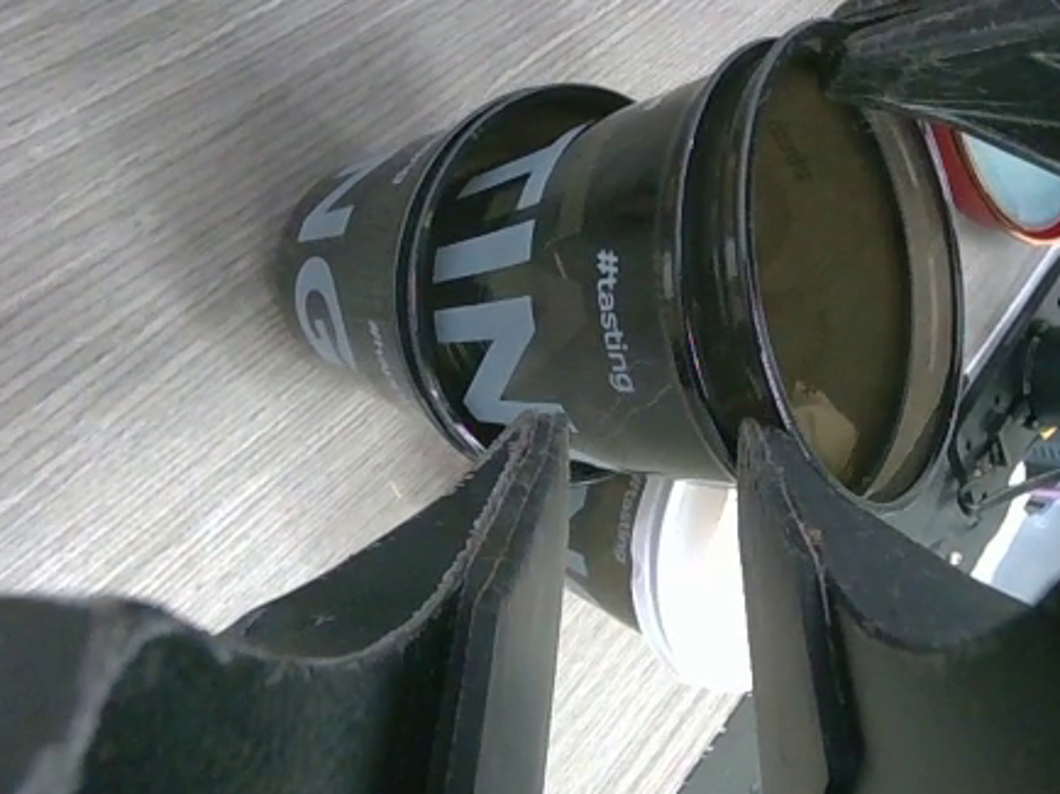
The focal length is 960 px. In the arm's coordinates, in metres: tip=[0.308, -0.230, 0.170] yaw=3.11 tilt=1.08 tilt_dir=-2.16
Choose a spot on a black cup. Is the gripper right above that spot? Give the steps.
Black cup: pixel (714, 255)
Going straight down, the gripper lands at: (640, 426)
Offset right in the picture: about 0.002 m
Offset up in the picture: about 0.027 m
Picture right, in the arm's axes = (cos(yaw), sin(yaw)) = (cos(3.11), sin(3.11)) = (-1.000, 0.032)
Picture up, in the arm's axes = (-sin(yaw), cos(yaw)) = (-0.032, -1.000)
Move = offset right * picture right + offset up * picture up = 0.002 * (-1.000, 0.032) + 0.027 * (-0.032, -1.000) = (-0.003, -0.027) m
Goal = tip + move = (0.308, -0.230) + (-0.003, -0.027) = (0.305, -0.257) m
Distance to move = sqrt((-0.003)^2 + (-0.027)^2) = 0.027 m
Lined up (within 0.02 m)? 0.027 >= 0.02, so no
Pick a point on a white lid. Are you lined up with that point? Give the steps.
White lid: pixel (687, 585)
Going straight down, the gripper lands at: (640, 426)
Offset right in the picture: about 0.071 m
Offset up in the picture: about -0.054 m
Picture right, in the arm's axes = (cos(yaw), sin(yaw)) = (cos(3.11), sin(3.11)) = (-1.000, 0.032)
Picture up, in the arm's axes = (-sin(yaw), cos(yaw)) = (-0.032, -1.000)
Move = offset right * picture right + offset up * picture up = 0.071 * (-1.000, 0.032) + (-0.054) * (-0.032, -1.000) = (-0.069, 0.056) m
Goal = tip + move = (0.308, -0.230) + (-0.069, 0.056) = (0.239, -0.174) m
Distance to move = sqrt((-0.069)^2 + 0.056^2) = 0.089 m
Lined up (within 0.02 m)? 0.089 >= 0.02, so no
